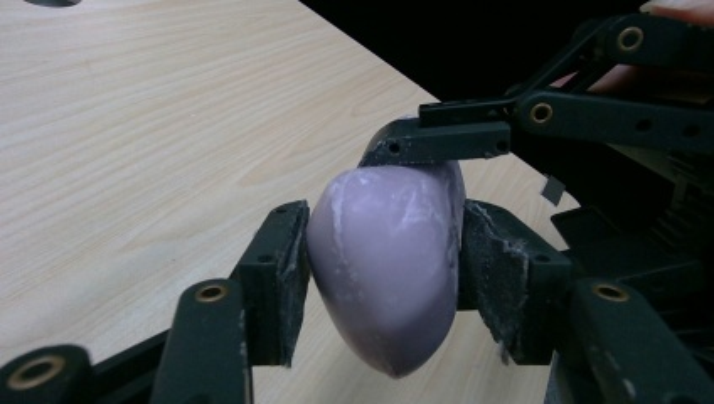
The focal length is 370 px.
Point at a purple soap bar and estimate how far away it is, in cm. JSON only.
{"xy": [384, 221], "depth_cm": 8.5}
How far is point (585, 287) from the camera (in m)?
0.066
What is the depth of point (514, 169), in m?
0.405
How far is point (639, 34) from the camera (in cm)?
8.0
